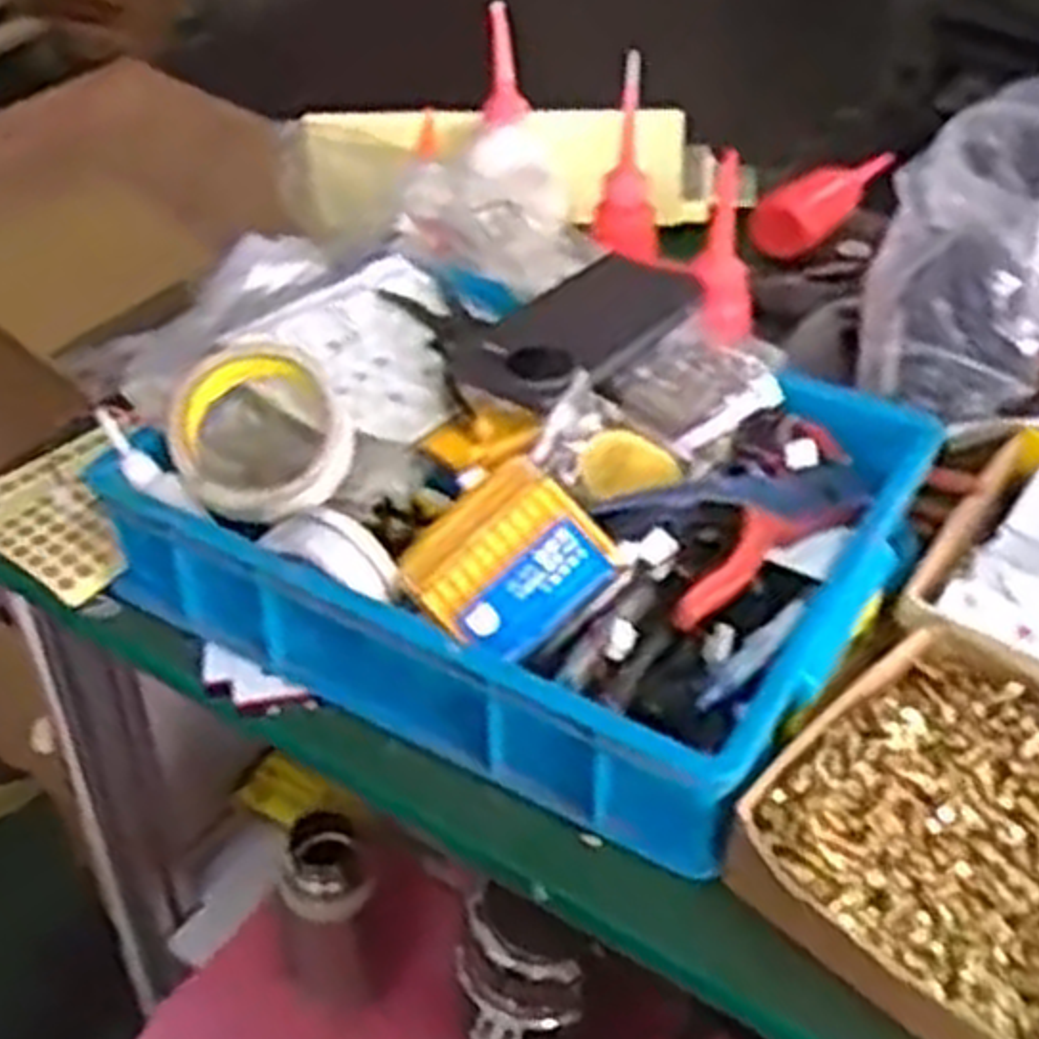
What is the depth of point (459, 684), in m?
0.746
